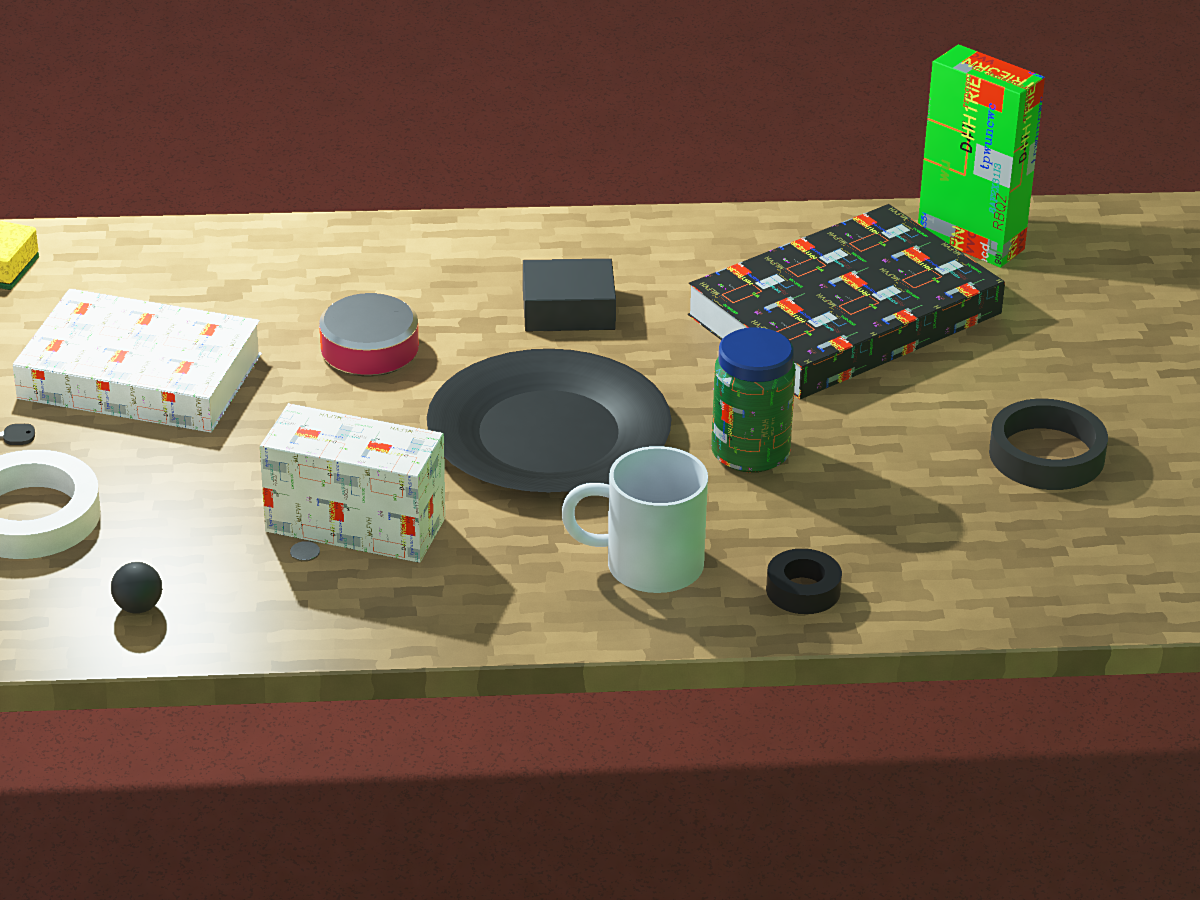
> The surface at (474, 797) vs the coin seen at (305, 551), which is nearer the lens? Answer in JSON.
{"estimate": "coin seen at (305, 551)"}
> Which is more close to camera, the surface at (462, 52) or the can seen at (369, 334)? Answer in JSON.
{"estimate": "can seen at (369, 334)"}
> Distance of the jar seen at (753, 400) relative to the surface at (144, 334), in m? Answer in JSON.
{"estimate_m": 0.5}
